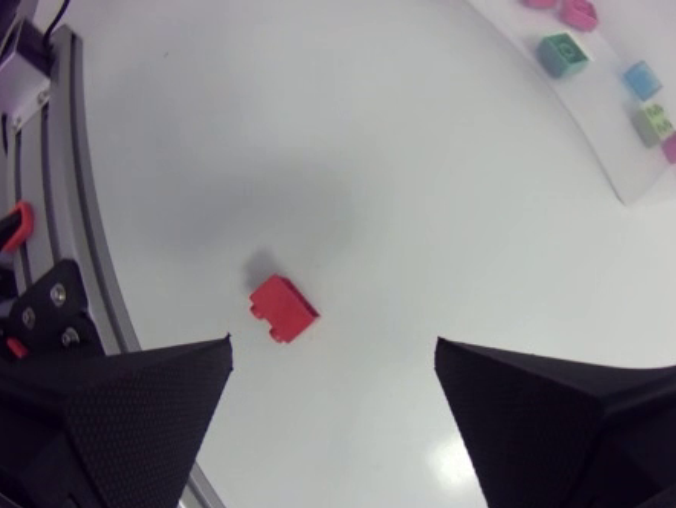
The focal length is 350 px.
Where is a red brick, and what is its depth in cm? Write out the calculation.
Position in the image: (282, 308)
Opposite edges: (259, 284), (302, 332)
Size in the image = √((302 − 259)² + (332 − 284)²) = 64 px
Actual size ≈ 3.3 cm
Distance = focal length × actual size / size in the image = 350 × 3.3 / 64 = 18.0 cm
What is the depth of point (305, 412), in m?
0.195
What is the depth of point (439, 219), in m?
0.205
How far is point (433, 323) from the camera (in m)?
0.198
